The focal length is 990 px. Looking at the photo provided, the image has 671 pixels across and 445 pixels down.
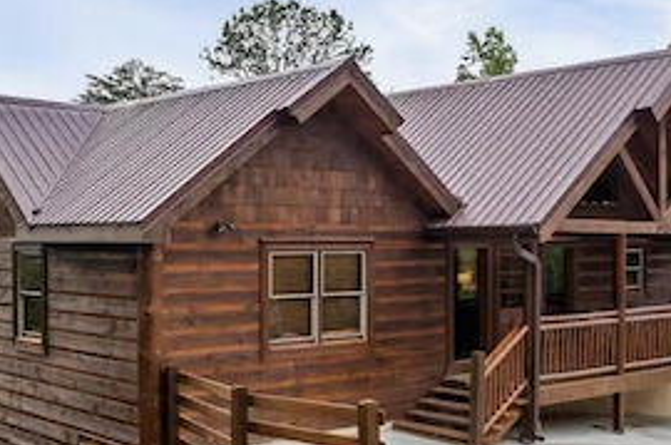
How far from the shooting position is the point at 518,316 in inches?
633

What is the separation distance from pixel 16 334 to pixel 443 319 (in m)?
6.24

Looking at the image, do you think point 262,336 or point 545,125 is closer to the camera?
point 262,336

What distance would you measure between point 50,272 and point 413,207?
17.3 feet

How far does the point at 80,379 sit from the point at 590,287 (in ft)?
31.0

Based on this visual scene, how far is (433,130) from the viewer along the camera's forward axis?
1802 centimetres

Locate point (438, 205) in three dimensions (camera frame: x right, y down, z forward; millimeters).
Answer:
(1541, -253, 14659)

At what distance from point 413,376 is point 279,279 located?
2.94 meters

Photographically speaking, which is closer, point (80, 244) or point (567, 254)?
point (80, 244)

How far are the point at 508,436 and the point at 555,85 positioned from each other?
20.5ft

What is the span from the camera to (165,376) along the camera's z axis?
11.5 meters

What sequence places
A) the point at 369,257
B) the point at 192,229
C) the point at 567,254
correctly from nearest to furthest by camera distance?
the point at 192,229 → the point at 369,257 → the point at 567,254

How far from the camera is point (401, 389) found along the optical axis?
47.7 ft

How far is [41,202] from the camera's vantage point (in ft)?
43.6

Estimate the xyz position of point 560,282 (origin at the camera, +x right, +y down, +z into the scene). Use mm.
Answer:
(4028, 1072, 17543)

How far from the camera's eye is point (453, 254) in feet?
50.1

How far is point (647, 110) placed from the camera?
15.0 meters

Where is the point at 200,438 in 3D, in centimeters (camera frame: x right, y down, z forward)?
(-150, 241, 1098)

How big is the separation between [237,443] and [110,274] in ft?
10.1

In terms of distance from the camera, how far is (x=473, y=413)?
44.0 ft

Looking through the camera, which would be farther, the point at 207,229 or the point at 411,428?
the point at 411,428

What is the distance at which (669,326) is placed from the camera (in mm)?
16480

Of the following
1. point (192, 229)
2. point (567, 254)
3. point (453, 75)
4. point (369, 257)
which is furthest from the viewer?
point (453, 75)
